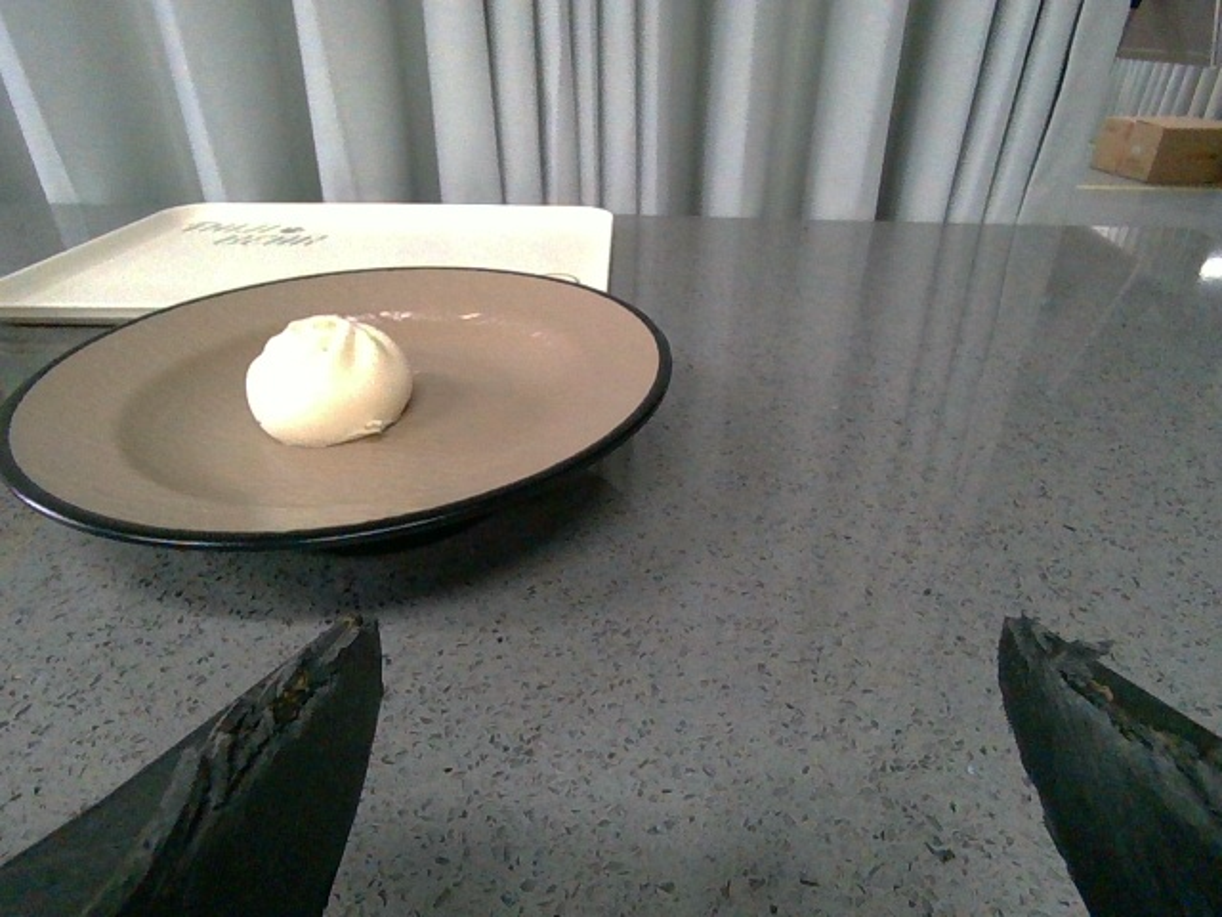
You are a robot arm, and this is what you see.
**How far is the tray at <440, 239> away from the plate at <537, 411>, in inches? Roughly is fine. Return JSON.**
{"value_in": 14}

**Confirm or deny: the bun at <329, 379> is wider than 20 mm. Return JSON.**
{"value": true}

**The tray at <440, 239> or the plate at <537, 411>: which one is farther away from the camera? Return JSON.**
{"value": "tray"}

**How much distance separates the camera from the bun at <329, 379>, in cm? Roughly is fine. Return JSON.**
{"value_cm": 26}

